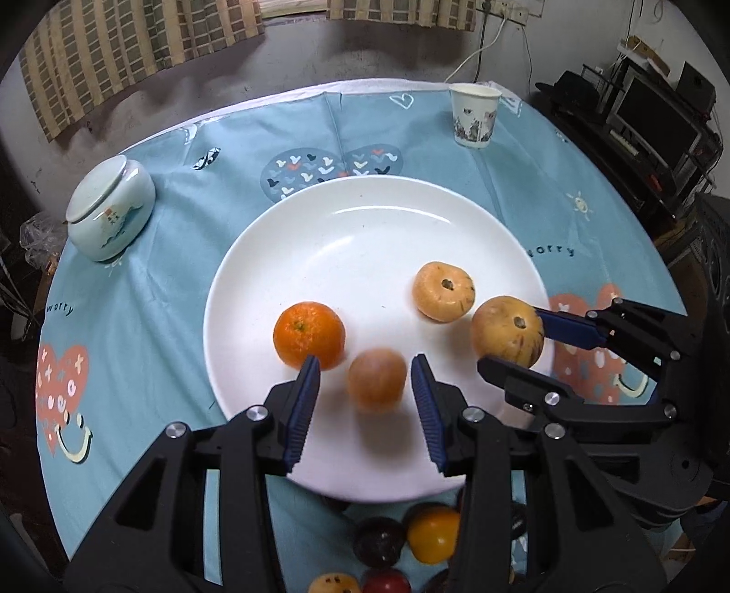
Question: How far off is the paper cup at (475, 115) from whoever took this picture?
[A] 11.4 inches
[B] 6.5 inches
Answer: A

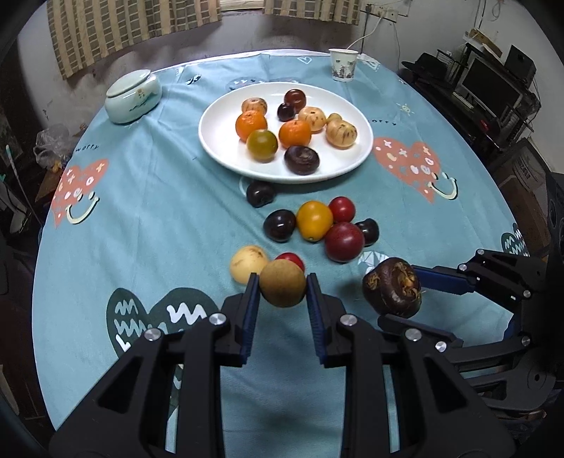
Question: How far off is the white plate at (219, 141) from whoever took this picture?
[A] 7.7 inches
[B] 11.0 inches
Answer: B

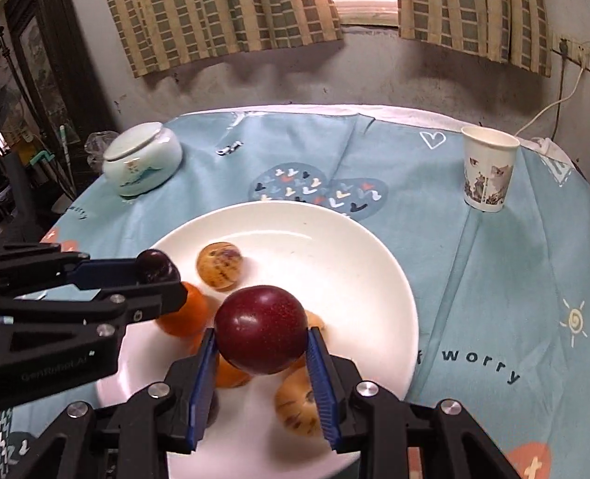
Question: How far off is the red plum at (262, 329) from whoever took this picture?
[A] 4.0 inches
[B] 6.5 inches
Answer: A

